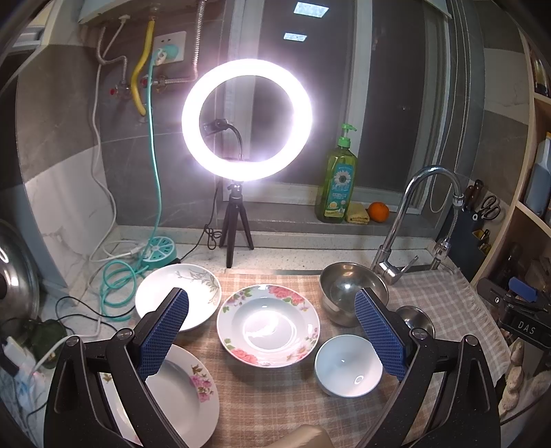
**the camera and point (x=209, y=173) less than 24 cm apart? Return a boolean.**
False

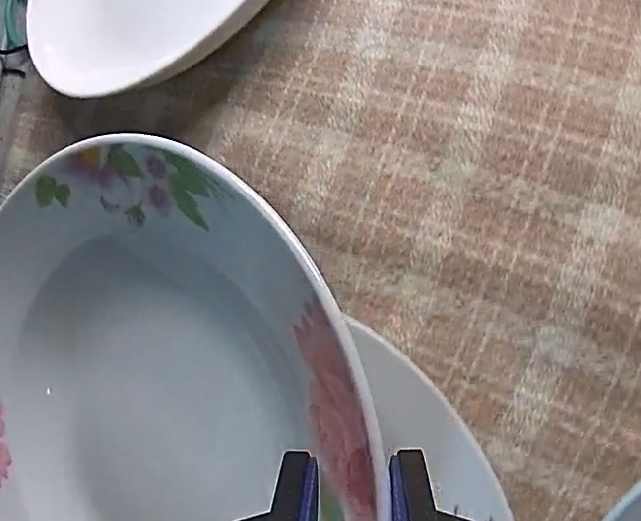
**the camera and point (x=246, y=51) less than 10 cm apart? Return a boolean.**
False

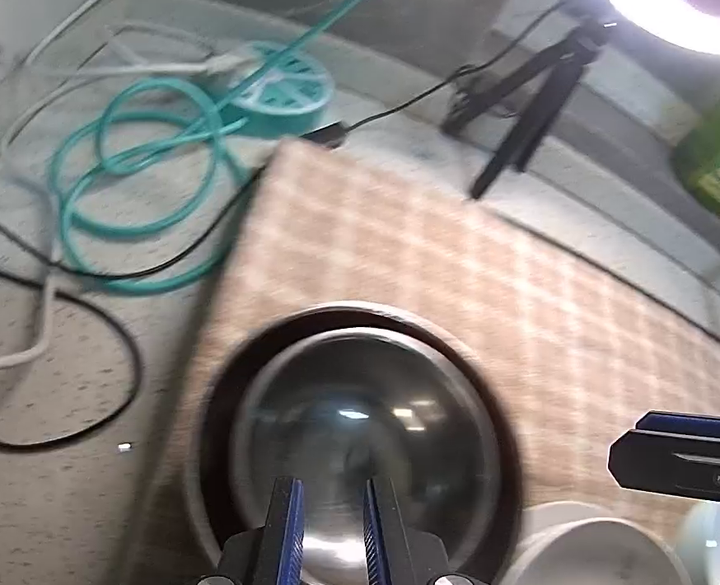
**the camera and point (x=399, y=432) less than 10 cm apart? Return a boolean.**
False

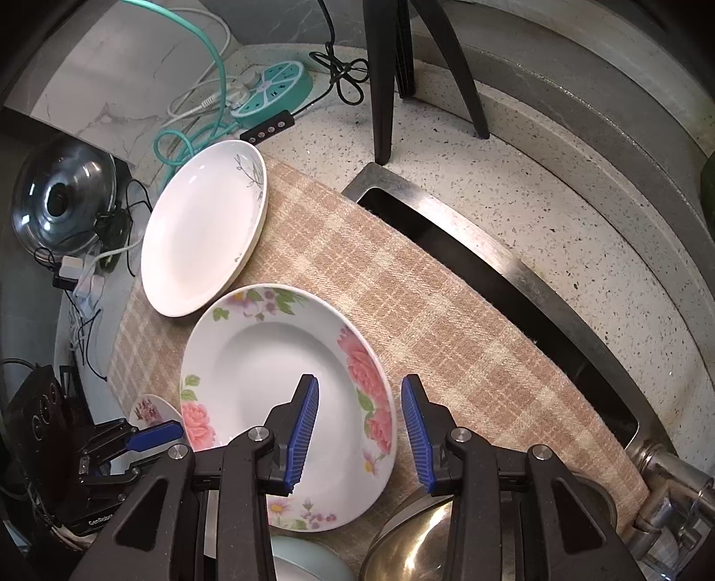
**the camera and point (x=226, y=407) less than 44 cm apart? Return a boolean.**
True

